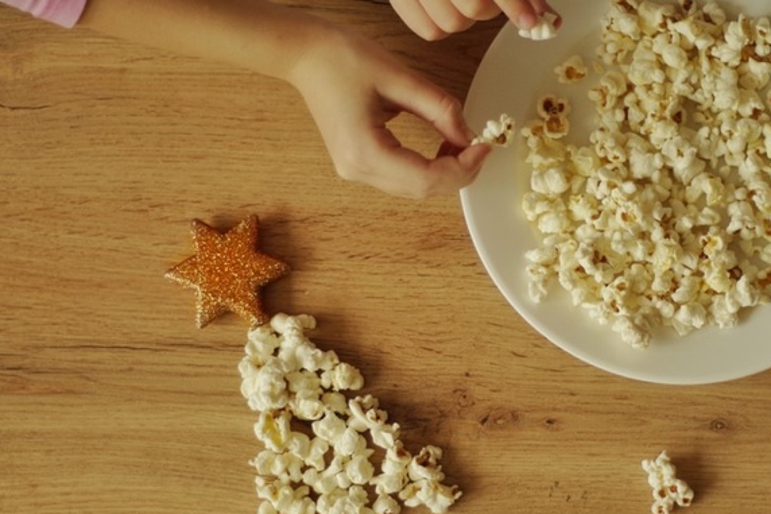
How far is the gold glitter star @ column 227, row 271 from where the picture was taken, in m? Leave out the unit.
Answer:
0.758
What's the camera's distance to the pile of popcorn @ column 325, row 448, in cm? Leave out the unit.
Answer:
76.4
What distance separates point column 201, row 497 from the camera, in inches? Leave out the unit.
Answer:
30.5
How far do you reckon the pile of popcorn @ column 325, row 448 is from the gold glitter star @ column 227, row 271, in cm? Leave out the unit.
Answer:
10.9
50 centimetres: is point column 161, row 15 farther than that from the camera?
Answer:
yes
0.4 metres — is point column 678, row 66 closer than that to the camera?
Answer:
no
